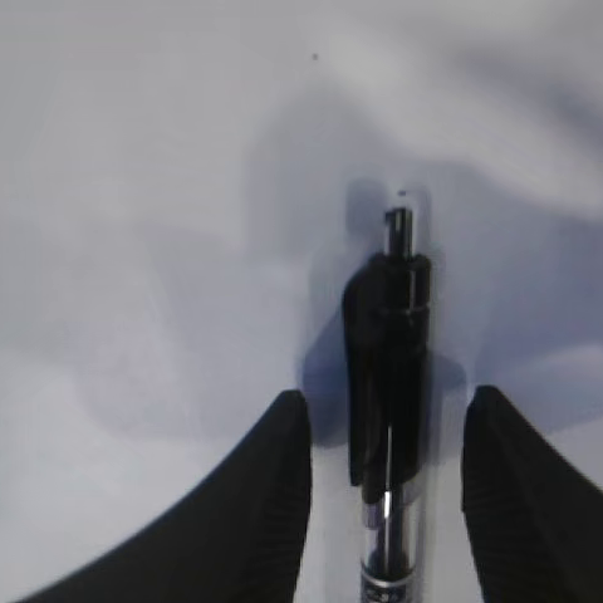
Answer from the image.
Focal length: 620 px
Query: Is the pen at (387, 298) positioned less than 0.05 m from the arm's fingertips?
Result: yep
